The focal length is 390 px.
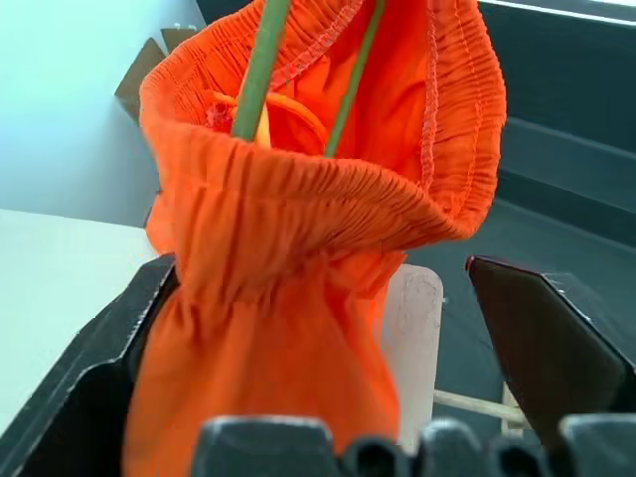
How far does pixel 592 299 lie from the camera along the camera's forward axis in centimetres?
6.9

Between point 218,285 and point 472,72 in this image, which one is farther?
point 472,72

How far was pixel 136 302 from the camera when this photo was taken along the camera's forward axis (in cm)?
6.5

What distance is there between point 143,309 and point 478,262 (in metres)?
0.075

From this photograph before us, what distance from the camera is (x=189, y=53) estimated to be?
0.370 feet

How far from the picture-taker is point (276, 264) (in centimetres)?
6.7

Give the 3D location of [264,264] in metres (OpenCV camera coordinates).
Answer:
(-0.008, 0.004, 0.066)

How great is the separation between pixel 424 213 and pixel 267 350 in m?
0.045

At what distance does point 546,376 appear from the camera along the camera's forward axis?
73mm

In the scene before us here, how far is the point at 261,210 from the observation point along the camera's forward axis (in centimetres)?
6.2

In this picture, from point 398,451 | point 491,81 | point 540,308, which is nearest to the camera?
point 398,451

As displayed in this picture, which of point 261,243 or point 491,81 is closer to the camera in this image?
point 261,243

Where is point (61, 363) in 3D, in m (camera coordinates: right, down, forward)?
(-0.038, 0.019, 0.059)

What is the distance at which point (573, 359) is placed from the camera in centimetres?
6.7

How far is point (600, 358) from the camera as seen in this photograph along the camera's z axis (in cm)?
6.1

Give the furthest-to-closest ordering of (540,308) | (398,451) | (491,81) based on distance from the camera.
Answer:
(491,81), (540,308), (398,451)

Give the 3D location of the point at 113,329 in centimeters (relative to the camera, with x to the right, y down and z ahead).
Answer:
(-3.1, 1.4, 6.1)

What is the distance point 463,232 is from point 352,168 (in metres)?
0.054

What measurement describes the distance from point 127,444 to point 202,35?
106 mm

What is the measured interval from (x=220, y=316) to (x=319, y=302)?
2.5cm

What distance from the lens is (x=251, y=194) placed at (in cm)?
6.0
